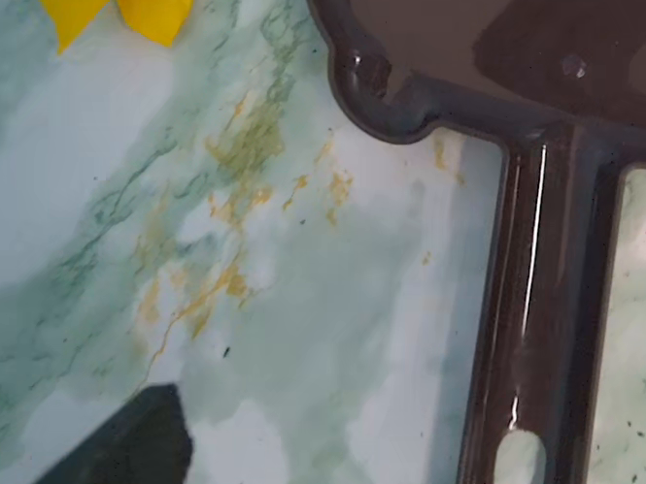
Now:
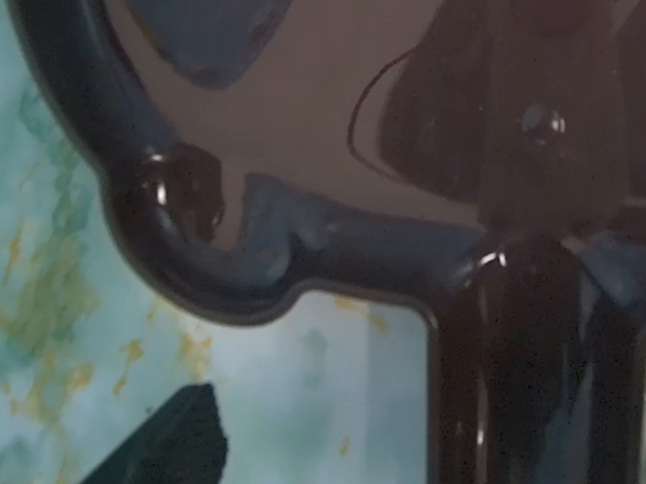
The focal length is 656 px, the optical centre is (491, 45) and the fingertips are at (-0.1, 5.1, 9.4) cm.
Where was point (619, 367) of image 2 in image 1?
[606, 198]
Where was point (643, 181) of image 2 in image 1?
[628, 98]
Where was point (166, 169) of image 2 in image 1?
[359, 64]
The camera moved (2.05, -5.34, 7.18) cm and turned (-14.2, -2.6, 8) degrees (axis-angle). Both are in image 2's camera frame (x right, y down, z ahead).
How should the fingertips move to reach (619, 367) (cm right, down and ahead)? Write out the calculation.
Same point in image 1: (606, 198)
Lens distortion: small
Corrected for the turn = (606, 198) rotated by (14.2, 2.6, -8) degrees = (643, 15)
Disparity in y = 15 − 367 = -352 px
Pixels from centre = 15 − 45 = -30 px
Depth = (focal length × move down − pixels from centre × move ahead) / disparity = (656 × (-5.34) − (-30) × 7.18) / (-352) = (-3503.04 − (-215.4)) / (-352) = -3287.64 / (-352) = 9.3 cm
Right of the camera ≈ 1.8 cm
Down from the camera ≈ 4.3 cm
From the fingertips = (right, down, depth) − fingertips = (1.8, 4.3, 9.3) − (-0.1, 5.1, 9.4) = (1.9, -0.8, -0.1) cm
Between the fingers? yes
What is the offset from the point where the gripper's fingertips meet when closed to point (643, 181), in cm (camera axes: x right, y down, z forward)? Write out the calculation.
Same point in image 1: (628, 98)
Lens distortion: small
Corrected for the turn = (628, 98) rotated by (14.2, 2.6, -8) degrees = (656, -88)
Disparity in y = -88 − 181 = -269 px
Pixels from centre = -88 − 45 = -133 px
Depth = (focal length × move down − pixels from centre × move ahead) / disparity = (656 × (-5.34) − (-133) × 7.18) / (-269) = (-3503.04 − (-954.94)) / (-269) = -2548.1 / (-269) = 9.5 cm
Right of the camera ≈ 2.2 cm
Down from the camera ≈ 1.8 cm
From the fingertips = (right, down, depth) − fingertips = (2.2, 1.8, 9.5) − (-0.1, 5.1, 9.4) = (2.3, -3.3, 0.1) cm
Between the fingers? no
